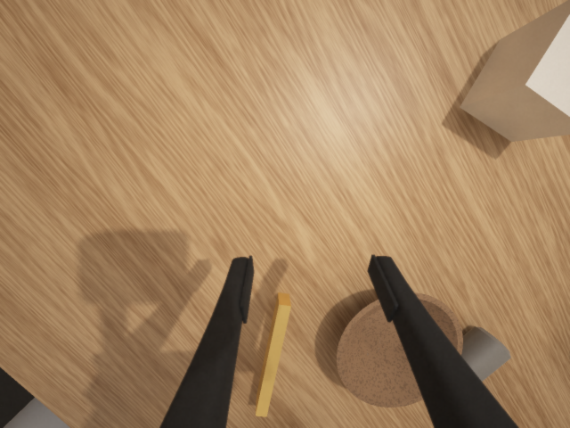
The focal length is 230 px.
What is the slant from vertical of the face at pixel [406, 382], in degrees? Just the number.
44
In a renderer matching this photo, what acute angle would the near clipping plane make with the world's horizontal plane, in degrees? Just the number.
11
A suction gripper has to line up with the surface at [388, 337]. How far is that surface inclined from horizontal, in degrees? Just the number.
0
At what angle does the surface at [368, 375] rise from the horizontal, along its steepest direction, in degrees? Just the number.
45
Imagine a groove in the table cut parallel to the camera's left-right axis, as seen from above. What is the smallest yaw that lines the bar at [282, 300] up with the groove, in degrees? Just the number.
79
